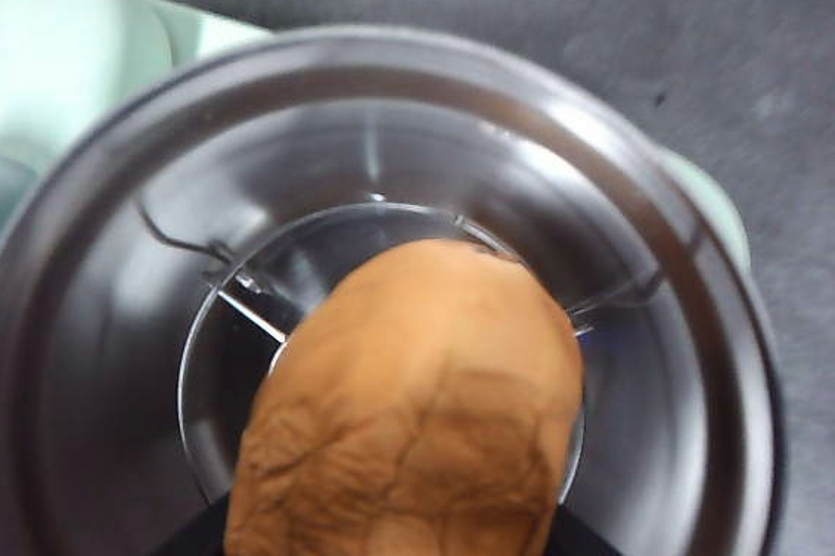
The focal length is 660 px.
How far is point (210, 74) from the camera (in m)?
0.124
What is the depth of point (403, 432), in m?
0.085
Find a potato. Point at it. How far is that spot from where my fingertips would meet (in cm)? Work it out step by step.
Where the fingertips would meet: pixel (379, 501), depth ≈ 12.3 cm
Potato: pixel (407, 478), depth ≈ 8.5 cm
Ahead = object depth − fingertip depth = 8.5 − 12.3 = -3.8 cm
Right of the fingertips ≈ 0.3 cm
Down from the fingertips ≈ -1.2 cm
Total distance = √(ahead² + right² + down²) = √((-3.8)² + 0.3² + (-1.2)²) = 4.0 cm
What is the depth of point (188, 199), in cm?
14.1
